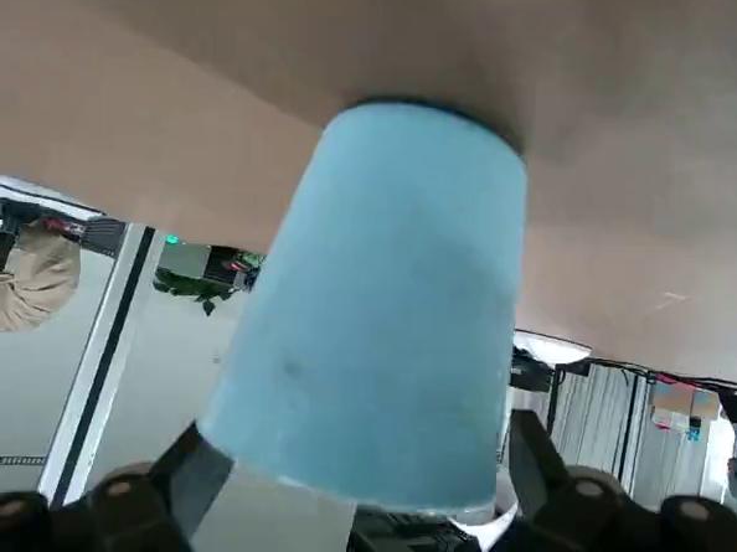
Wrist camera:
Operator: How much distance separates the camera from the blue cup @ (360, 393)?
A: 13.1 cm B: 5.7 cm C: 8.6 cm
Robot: C
